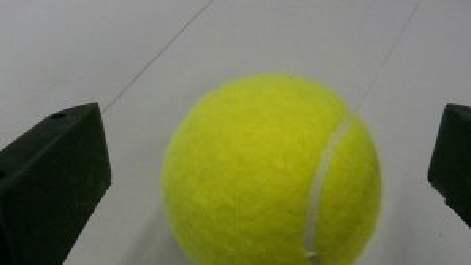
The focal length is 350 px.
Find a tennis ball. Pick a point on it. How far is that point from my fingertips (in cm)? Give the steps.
Where the fingertips would meet: pixel (262, 132), depth ≈ 10.8 cm
Tennis ball: pixel (271, 172), depth ≈ 7.9 cm
Ahead = object depth − fingertip depth = 7.9 − 10.8 = -2.9 cm
Right of the fingertips ≈ 0.1 cm
Down from the fingertips ≈ 1.0 cm
Distance = √(ahead² + right² + down²) = √((-2.9)² + 0.1² + 1.0²) = 3.1 cm
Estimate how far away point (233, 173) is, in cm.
8.0
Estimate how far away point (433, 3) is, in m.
0.195
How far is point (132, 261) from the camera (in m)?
0.127
